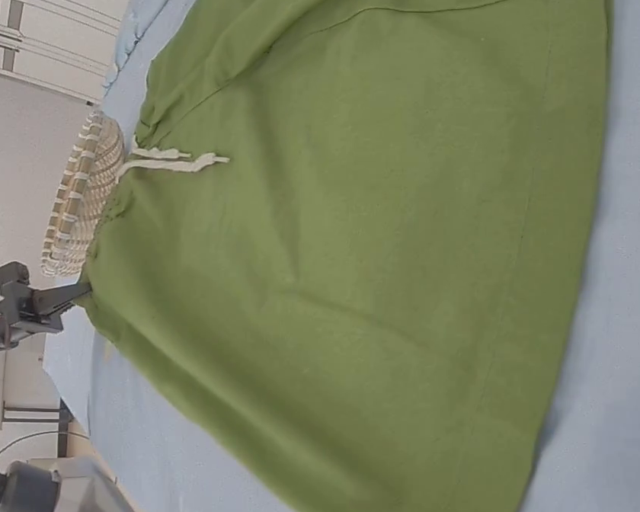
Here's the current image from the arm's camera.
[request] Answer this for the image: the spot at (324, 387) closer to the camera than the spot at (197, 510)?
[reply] Yes
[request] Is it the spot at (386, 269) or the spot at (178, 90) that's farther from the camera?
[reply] The spot at (178, 90)
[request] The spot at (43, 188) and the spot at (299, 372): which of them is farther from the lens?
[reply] The spot at (43, 188)
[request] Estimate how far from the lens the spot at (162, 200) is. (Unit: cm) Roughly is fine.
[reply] About 38 cm
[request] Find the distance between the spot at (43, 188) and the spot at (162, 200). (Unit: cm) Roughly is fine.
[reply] About 269 cm
